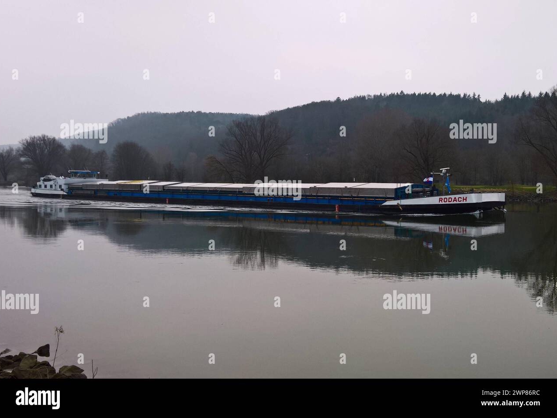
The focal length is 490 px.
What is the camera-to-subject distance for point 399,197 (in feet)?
127

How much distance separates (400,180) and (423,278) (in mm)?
52717

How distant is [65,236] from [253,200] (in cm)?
2268

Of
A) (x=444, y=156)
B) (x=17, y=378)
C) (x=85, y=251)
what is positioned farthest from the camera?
(x=444, y=156)

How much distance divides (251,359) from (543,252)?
16688mm

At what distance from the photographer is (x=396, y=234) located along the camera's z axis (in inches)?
1038

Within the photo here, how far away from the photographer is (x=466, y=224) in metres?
31.5

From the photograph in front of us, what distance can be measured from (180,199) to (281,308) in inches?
1546

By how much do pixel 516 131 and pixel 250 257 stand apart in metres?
63.5

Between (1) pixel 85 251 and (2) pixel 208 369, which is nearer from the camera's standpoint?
(2) pixel 208 369

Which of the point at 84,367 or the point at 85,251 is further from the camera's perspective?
the point at 85,251

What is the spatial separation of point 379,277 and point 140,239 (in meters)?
12.8

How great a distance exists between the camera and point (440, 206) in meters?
34.1

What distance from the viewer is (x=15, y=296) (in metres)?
13.7

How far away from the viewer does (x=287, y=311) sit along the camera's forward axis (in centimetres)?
1219

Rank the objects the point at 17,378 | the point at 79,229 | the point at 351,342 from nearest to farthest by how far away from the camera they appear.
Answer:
1. the point at 17,378
2. the point at 351,342
3. the point at 79,229

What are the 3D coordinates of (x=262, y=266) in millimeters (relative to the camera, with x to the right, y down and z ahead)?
(-577, 2037, 17640)

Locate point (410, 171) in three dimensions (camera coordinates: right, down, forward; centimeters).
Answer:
(1731, -488, 6459)

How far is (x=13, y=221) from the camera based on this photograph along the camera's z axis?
1301 inches

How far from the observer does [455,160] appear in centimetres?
6447

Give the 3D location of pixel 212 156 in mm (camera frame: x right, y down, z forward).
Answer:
(-10259, -8119, 76799)

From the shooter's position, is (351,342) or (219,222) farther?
(219,222)

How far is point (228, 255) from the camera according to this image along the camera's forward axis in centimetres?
1972
